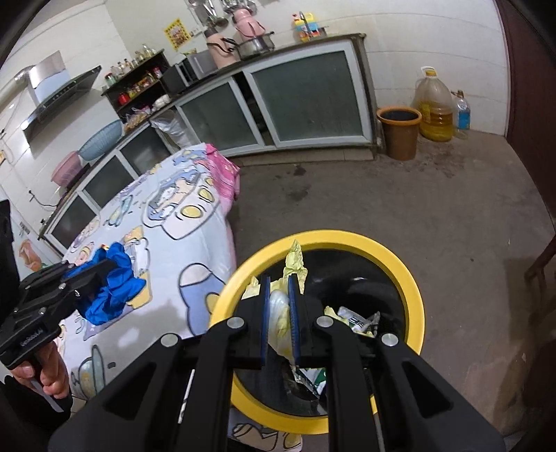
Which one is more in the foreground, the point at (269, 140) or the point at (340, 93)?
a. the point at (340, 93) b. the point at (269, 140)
a. the point at (340, 93)
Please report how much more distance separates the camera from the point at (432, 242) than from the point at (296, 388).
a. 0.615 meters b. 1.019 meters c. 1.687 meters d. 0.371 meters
d. 0.371 meters
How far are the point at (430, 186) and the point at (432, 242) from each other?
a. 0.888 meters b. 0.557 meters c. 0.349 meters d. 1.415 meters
c. 0.349 meters
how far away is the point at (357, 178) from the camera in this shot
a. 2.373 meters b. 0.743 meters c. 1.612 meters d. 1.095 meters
d. 1.095 meters
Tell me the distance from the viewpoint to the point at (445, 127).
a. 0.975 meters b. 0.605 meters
a. 0.975 meters
